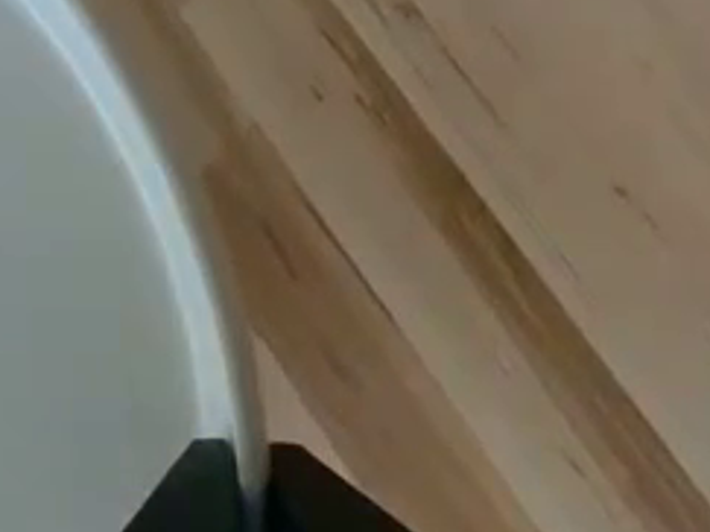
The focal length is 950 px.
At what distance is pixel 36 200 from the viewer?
11.2cm

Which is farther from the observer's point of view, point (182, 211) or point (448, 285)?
point (448, 285)

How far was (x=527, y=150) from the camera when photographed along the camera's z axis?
0.283 m

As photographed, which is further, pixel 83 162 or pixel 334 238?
pixel 334 238

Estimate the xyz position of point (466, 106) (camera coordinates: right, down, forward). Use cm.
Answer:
(3.0, -4.6, 28.9)

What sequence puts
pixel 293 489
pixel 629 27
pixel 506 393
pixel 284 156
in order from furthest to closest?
pixel 284 156 > pixel 506 393 > pixel 629 27 > pixel 293 489

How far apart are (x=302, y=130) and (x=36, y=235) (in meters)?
0.205

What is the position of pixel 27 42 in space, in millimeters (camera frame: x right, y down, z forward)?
(-39, -27, 109)

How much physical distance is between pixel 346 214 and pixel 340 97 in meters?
0.037

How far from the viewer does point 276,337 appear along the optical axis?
0.323 m

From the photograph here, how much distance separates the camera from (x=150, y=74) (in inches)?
13.20

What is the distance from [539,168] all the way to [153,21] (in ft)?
0.474

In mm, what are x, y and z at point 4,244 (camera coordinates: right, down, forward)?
(-44, -3, 113)

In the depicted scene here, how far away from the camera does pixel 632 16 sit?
26.8 cm

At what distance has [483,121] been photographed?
0.287 m

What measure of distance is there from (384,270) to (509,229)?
0.134ft

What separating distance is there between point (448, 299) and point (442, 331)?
0.40 inches

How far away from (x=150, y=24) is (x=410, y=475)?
179mm

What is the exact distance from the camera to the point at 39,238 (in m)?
0.112

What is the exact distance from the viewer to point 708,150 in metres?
0.264

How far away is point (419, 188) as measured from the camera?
11.70 inches

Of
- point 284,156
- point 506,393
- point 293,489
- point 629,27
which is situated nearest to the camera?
point 293,489
